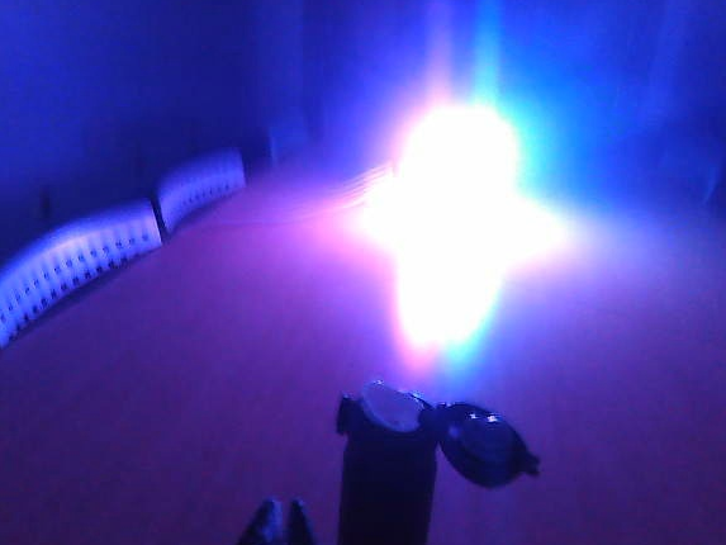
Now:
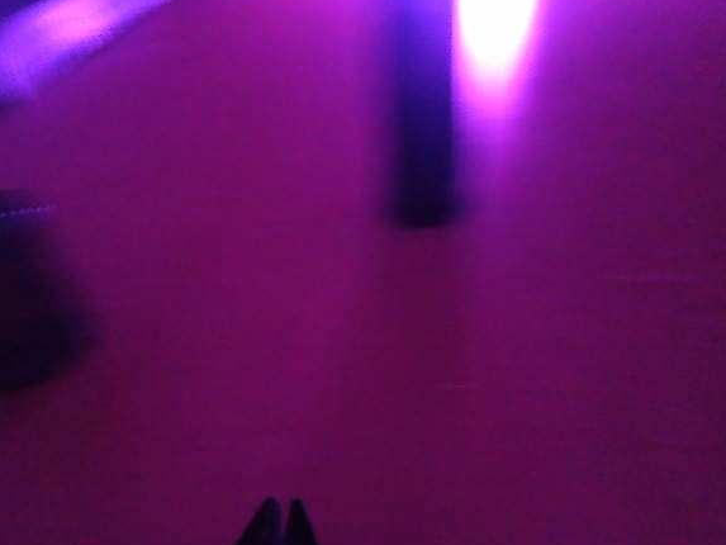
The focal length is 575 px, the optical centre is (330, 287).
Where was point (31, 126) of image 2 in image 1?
[13, 382]
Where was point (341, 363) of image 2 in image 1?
out of view
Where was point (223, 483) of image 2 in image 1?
out of view
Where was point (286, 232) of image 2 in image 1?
out of view
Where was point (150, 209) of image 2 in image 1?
out of view
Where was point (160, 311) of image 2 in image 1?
out of view
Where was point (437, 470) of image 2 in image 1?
out of view
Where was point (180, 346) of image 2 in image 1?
out of view
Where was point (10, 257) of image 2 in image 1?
out of view
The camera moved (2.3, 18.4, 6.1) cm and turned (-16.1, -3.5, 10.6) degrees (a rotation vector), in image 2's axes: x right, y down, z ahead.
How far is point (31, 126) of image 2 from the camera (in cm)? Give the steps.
Same point in image 1: (13, 382)
Lens distortion: small
Corrected for the turn = (13, 382) rotated by (16.1, 3.5, -10.6) degrees = (70, 271)
Parallax in y = 271 - 126 = 145 px
Pixels from centre = 271 - 287 = -16 px
Depth = (focal length · move down - pixels from centre · move ahead) / parallax = (575 · 18.4 - (-16) · 6.1) / 145 = (10580 - (-97.6)) / 145 = 10677.6 / 145 = 73.6 cm
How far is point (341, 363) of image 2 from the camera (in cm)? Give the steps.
Same point in image 1: out of view, so can't triangulate
Depth ≈ 33.9 cm
